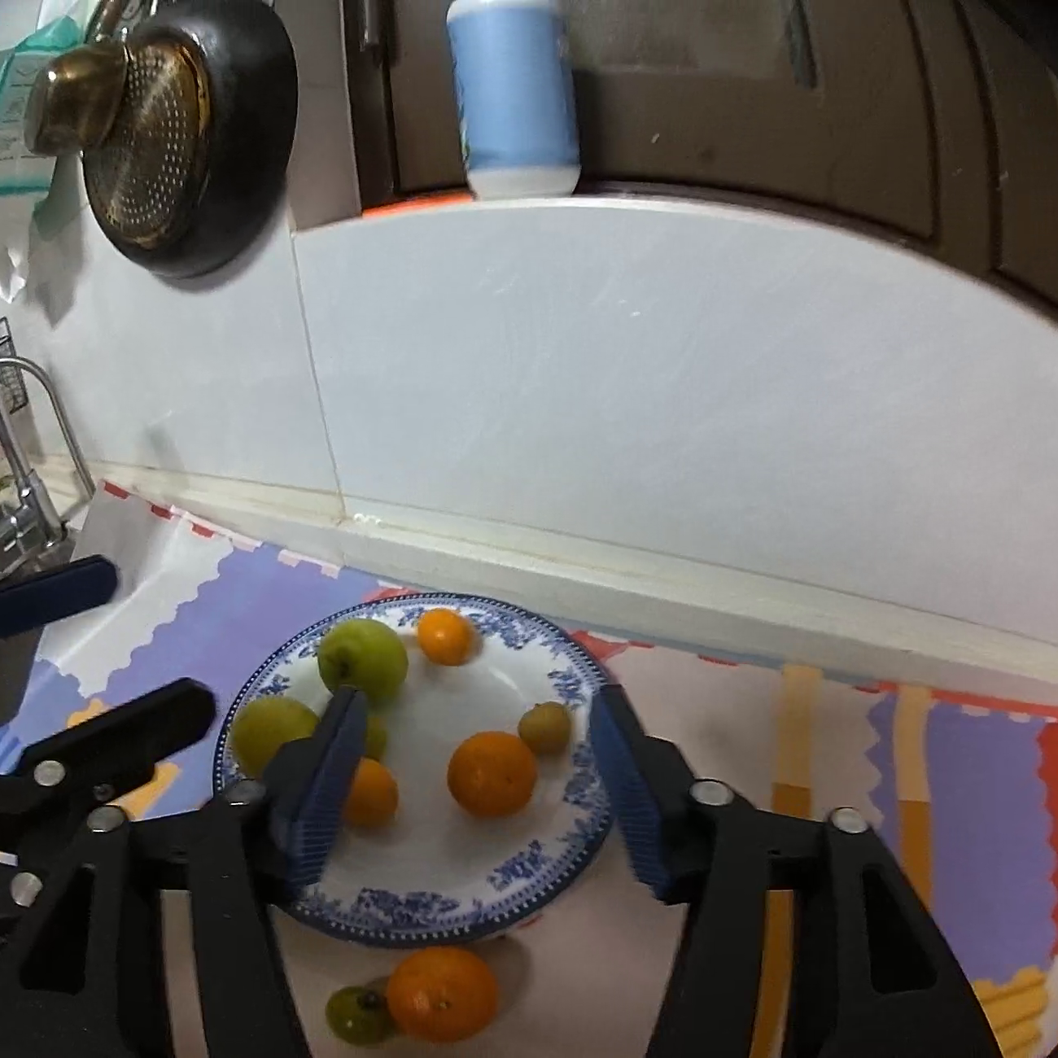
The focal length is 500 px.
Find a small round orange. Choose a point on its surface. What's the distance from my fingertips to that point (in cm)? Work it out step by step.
Where the fingertips would meet: pixel (481, 698), depth ≈ 12.9 cm
Small round orange: pixel (445, 637), depth ≈ 28.8 cm
Ahead = object depth − fingertip depth = 28.8 − 12.9 = 15.9 cm
Right of the fingertips ≈ -2.0 cm
Down from the fingertips ≈ 0.8 cm
Distance = √(ahead² + right² + down²) = √(15.9² + (-2.0)² + 0.8²) = 16.0 cm
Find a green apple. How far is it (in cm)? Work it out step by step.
Position in the image: (364, 655)
Edges: (318, 646), (407, 671)
Span in pixels = √((407 − 318)² + (671 − 646)²) = 92 px
Physical span ≈ 5.0 cm
Depth = focal length × physical span / span in pixels = 500 × 5.0 / 92 = 27.2 cm
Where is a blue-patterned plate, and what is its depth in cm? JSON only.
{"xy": [440, 876], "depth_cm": 19.1}
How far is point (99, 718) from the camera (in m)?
0.084
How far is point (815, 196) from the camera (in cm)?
16.8
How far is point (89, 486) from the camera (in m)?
0.530
